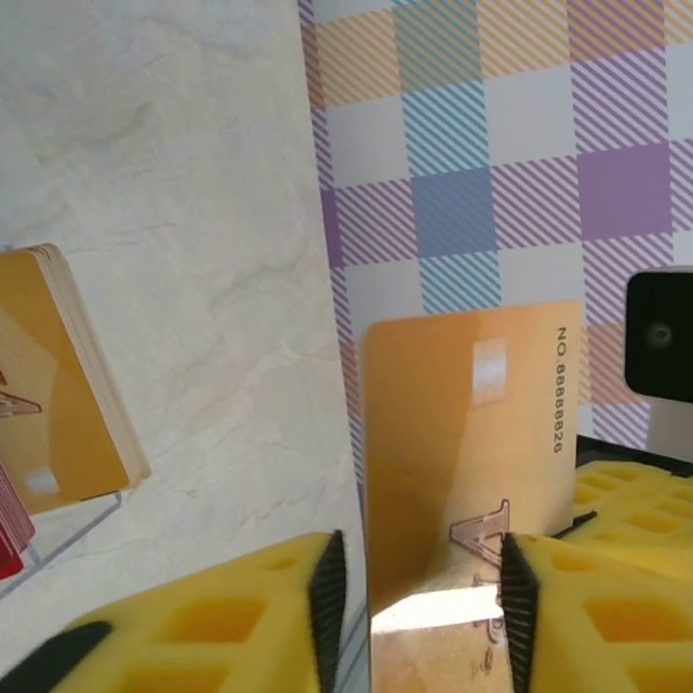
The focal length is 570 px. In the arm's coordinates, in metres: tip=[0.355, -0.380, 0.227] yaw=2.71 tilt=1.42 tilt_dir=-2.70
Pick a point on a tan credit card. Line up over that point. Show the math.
Tan credit card: at (471, 403)
Spot straight below the gripper: (394, 563)
Error right in the image ≈ 0.001 m
Error up in the image ≈ 0.027 m
Image right, in the arm's axes = (cos(yaw), sin(yaw)) = (cos(2.71), sin(2.71)) = (-0.908, 0.418)
Image up, in the arm's axes = (-sin(yaw), cos(yaw)) = (-0.418, -0.908)
Move = error right × image right + error up × image up = 0.001 × (-0.908, 0.418) + 0.027 × (-0.418, -0.908) = (-0.012, -0.024) m
Goal = tip + move = (0.355, -0.380) + (-0.012, -0.024) = (0.343, -0.404) m
Distance to move = √((-0.012)² + (-0.024)²) = 0.027 m
Lined up before moving (within 0.02 m)? 0.027 ≥ 0.02, so no
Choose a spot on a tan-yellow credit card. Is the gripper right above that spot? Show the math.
Tan-yellow credit card: at (33, 374)
Spot straight below the gripper: (394, 563)
Error right in the image ≈ 0.036 m (measured parallel to the ground, though from here the point appears left of the landing spot)
Error up in the image ≈ 0.058 m
Image right, in the arm's axes = (cos(yaw), sin(yaw)) = (cos(2.71), sin(2.71)) = (-0.908, 0.418)
Image up, in the arm's axes = (-sin(yaw), cos(yaw)) = (-0.418, -0.908)
Move = error right × image right + error up × image up = 0.036 × (-0.908, 0.418) + 0.058 × (-0.418, -0.908) = (-0.057, -0.038) m
Goal = tip + move = (0.355, -0.380) + (-0.057, -0.038) = (0.298, -0.418) m
Distance to move = √((-0.057)² + (-0.038)²) = 0.069 m
Lined up (within 0.02 m)? 0.069 ≥ 0.02, so no
